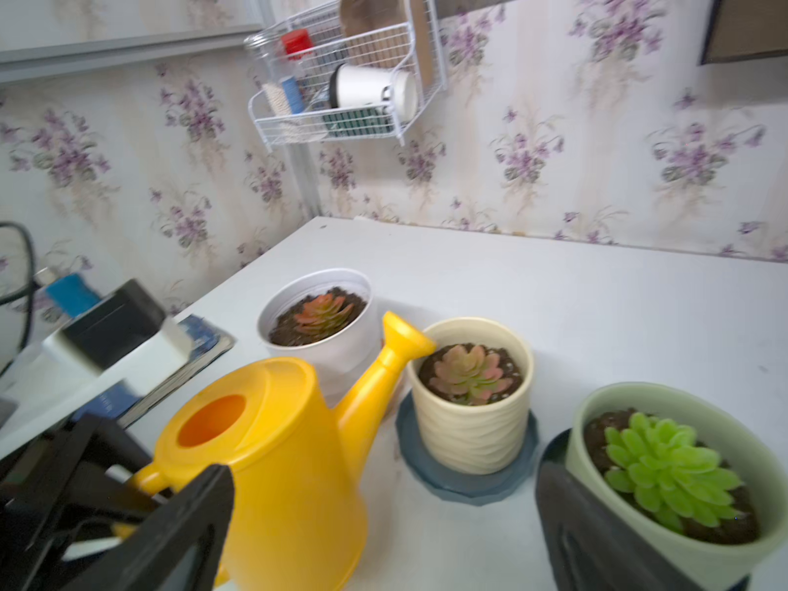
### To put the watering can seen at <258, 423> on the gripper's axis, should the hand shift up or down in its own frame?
down

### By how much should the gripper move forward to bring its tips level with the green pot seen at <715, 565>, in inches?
1.3

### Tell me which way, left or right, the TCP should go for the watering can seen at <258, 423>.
left

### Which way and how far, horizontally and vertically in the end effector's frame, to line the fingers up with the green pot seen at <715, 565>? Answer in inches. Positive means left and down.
[-6.8, 4.1]

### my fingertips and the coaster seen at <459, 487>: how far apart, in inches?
9.3

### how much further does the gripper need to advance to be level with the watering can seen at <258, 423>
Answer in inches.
2.6

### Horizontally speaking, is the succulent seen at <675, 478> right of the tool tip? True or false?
True

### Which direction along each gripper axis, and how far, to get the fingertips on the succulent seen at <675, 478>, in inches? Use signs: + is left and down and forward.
[-6.8, 3.5, 2.6]

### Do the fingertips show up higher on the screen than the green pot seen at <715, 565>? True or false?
True

